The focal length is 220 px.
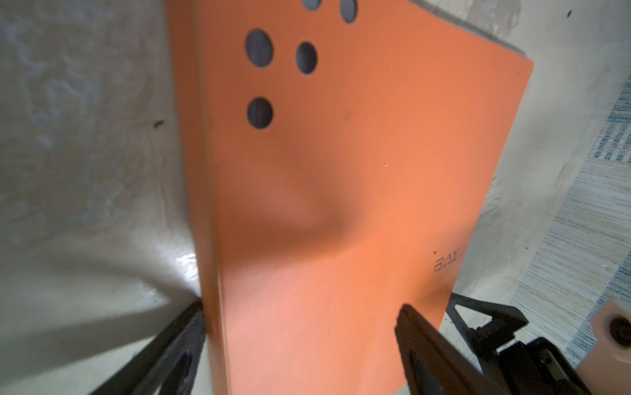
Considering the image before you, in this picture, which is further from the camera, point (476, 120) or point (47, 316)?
point (476, 120)

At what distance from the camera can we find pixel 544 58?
180 millimetres

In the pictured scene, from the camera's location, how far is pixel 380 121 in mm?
94

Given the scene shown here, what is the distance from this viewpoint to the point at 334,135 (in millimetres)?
83

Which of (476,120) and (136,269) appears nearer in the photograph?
(136,269)

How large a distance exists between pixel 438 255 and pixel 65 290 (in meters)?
0.211

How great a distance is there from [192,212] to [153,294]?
33mm

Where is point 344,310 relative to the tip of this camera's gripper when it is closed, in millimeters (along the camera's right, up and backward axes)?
(23, -13, -31)

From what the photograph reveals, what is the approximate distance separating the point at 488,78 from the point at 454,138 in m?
0.039

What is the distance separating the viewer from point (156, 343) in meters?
0.072

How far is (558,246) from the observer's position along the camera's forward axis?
0.484 meters

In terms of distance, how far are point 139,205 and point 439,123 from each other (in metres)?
0.139

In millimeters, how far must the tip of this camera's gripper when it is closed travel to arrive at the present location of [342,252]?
32

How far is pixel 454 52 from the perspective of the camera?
0.106 m

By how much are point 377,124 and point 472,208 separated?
0.495 feet

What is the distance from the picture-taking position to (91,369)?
0.258 ft

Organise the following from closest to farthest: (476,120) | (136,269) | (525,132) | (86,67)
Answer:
(86,67), (136,269), (476,120), (525,132)

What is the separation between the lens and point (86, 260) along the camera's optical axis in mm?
67

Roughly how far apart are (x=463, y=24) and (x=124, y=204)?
0.172m

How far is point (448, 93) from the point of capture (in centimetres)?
11.5

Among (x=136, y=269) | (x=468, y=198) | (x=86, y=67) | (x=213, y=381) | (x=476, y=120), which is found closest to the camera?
(x=86, y=67)

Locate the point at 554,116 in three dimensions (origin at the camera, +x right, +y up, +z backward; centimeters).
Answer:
(27.2, 7.5, -24.1)

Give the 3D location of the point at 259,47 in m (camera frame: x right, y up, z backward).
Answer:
(-0.013, 0.038, -0.062)

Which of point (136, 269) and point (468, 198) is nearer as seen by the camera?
point (136, 269)

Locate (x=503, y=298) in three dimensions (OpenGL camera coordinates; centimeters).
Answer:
(41.6, -21.1, -46.2)

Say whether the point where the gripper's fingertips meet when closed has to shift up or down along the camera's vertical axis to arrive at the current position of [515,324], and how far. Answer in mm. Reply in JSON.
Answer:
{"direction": "down", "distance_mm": 79}

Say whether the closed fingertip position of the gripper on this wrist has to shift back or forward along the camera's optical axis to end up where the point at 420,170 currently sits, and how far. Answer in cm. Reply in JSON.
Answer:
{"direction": "forward", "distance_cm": 2.8}
